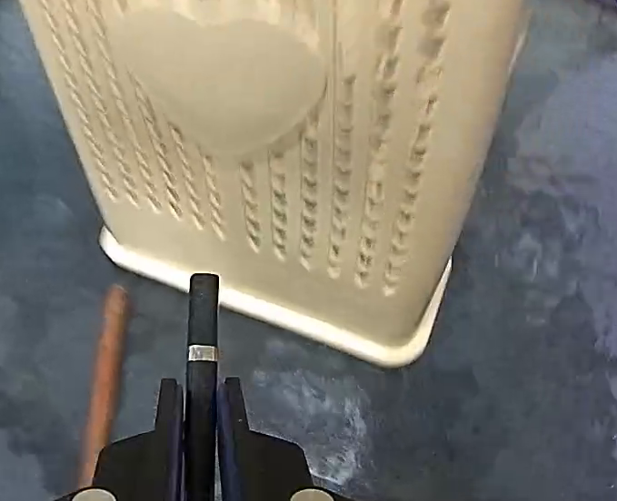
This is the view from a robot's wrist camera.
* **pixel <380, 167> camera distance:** 13.6cm
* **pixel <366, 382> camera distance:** 19.1cm
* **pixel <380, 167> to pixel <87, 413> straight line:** 12.7cm
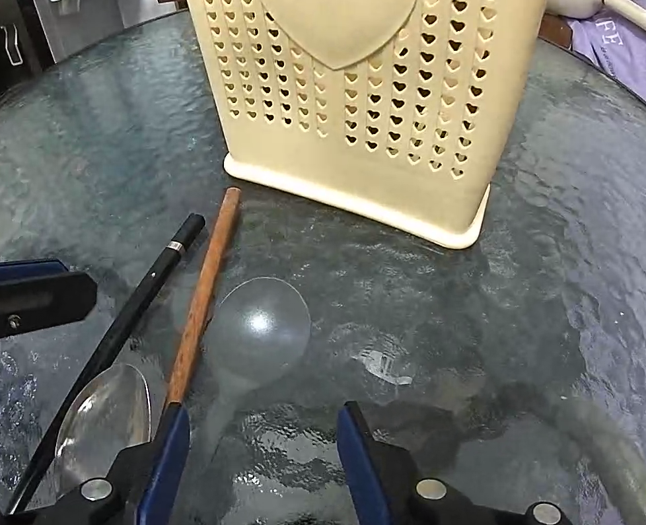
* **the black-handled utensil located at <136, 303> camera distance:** 15.3cm
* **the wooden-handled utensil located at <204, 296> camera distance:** 15.4cm
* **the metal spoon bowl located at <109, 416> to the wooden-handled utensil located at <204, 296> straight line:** 6.0cm
